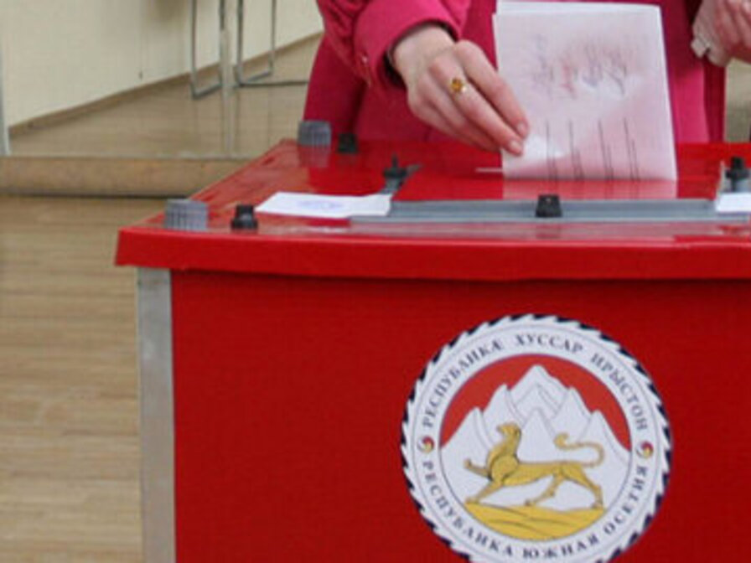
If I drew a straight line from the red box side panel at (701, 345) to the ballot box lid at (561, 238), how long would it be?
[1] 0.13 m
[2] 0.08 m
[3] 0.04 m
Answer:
1
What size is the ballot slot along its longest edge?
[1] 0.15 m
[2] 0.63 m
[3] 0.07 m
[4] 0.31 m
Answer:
4
